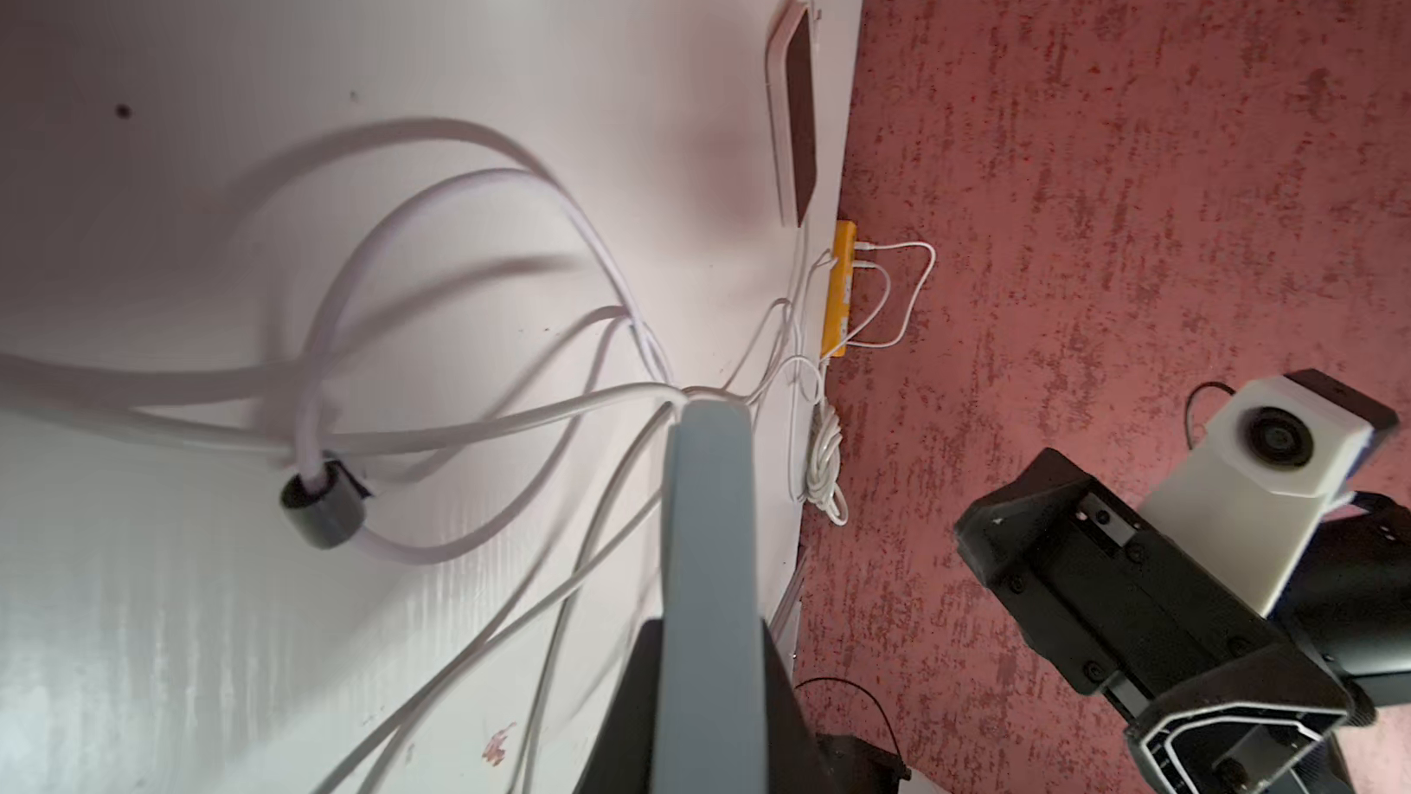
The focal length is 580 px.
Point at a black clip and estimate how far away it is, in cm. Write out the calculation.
Pixel: (319, 508)
Edges: (305, 481), (355, 534)
Size in the image = sqrt((355 - 305)^2 + (534 - 481)^2) = 73 px
True size ≈ 1.5 cm
Distance = focal length * true size / size in the image = 580 * 1.5 / 73 = 11.9 cm
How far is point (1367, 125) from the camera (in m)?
0.565
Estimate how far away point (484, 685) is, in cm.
20.3
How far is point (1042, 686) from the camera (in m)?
0.727
